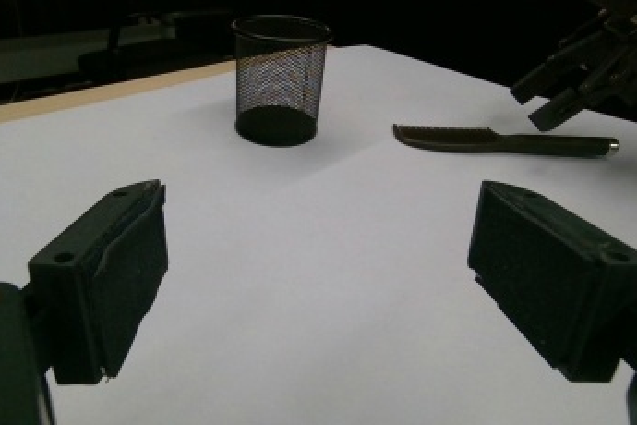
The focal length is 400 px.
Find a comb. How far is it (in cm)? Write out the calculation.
Location: (493, 141)
Edge pixels: (395, 137), (616, 146)
Apparent size = sqrt((616 - 395)^2 + (146 - 137)^2) = 221 px
True size ≈ 22.3 cm
Distance = focal length * true size / apparent size = 400 * 22.3 / 221 = 40.4 cm
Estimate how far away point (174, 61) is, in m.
1.210
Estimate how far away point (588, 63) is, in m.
0.381
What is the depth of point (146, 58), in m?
1.206
